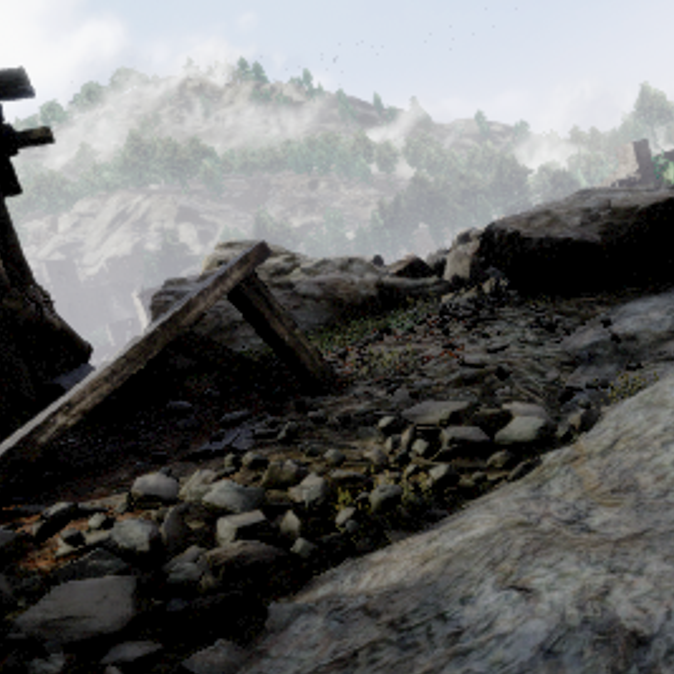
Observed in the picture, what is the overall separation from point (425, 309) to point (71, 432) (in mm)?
4059

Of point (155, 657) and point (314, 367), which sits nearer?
point (155, 657)

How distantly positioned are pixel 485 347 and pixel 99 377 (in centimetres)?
232

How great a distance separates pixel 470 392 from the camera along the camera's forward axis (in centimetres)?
410

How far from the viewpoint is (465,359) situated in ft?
14.7

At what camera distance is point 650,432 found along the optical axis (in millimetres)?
2685

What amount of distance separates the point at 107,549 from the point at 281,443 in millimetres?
1085

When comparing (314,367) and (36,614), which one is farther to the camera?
(314,367)

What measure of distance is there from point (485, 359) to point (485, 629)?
10.3 feet

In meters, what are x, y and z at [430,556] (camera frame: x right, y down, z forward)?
(0.27, 0.61, 2.19)

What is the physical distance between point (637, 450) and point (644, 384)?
4.36ft

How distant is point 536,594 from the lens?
1.67 metres

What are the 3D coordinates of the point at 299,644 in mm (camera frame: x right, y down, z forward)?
(-77, 734, 1936)

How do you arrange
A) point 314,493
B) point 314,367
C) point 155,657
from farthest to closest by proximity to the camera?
point 314,367 → point 314,493 → point 155,657

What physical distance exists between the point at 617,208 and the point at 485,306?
140cm

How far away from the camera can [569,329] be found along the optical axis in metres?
5.25

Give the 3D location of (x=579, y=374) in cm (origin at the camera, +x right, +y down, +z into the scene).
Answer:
(140, 22, 443)

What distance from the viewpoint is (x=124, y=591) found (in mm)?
2231

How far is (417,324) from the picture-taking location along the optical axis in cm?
658

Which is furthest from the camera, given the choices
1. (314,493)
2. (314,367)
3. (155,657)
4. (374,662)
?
(314,367)

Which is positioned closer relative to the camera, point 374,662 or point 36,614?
point 374,662

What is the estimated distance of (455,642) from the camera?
5.30ft

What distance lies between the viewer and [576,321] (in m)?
5.60
